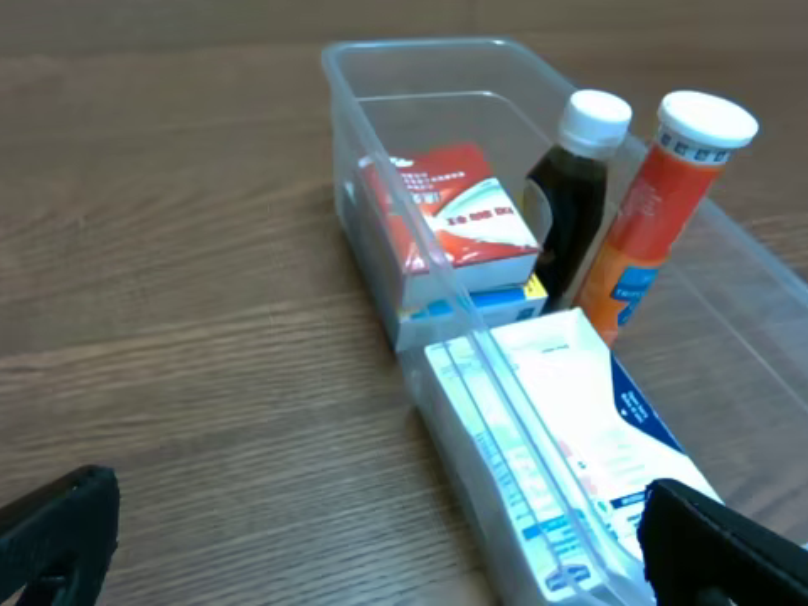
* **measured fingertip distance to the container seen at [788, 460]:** 265 millimetres
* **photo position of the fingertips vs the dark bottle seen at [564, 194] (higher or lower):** lower
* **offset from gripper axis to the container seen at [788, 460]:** right 200 millimetres, then down 112 millimetres
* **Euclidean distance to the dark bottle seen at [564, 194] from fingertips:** 215 millimetres
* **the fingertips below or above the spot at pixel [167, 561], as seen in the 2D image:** above
